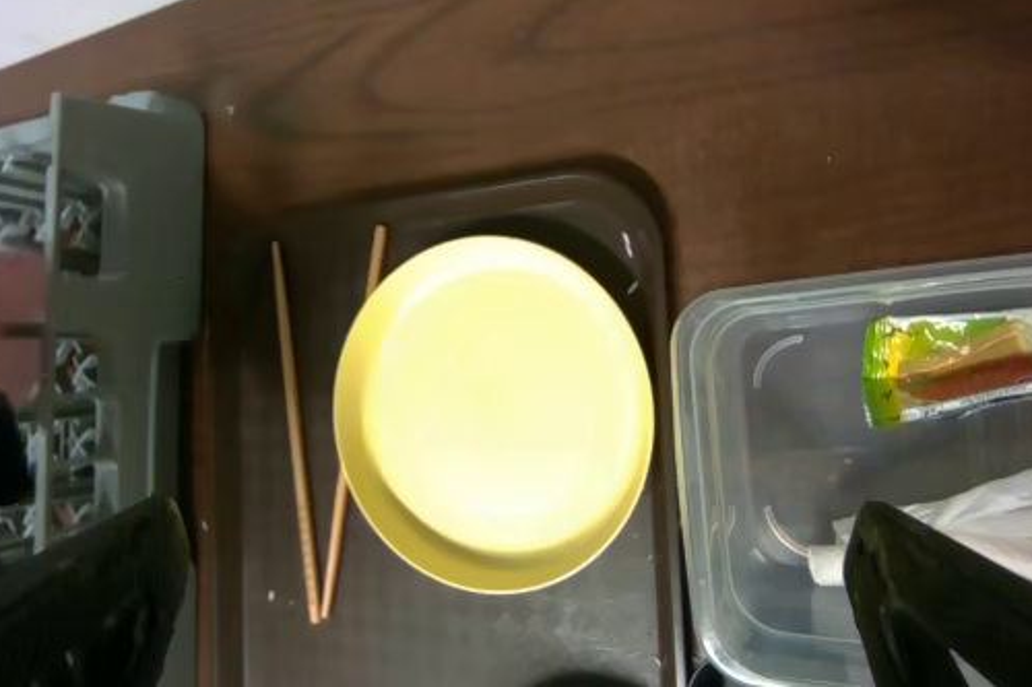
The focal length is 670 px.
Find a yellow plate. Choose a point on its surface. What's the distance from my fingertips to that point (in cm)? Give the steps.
Where the fingertips would meet: pixel (506, 558), depth: about 9.5 cm
Yellow plate: pixel (494, 384), depth: about 37.1 cm
Ahead = object depth - fingertip depth = 37.1 - 9.5 = 27.6 cm
Right of the fingertips: about -0.7 cm
Down from the fingertips: about 0.5 cm
Total distance = sqrt(ahead^2 + right^2 + down^2) = sqrt(27.6^2 + (-0.7)^2 + 0.5^2) = 27.6 cm
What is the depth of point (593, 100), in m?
0.36
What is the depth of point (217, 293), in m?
0.46
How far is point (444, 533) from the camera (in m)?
0.38
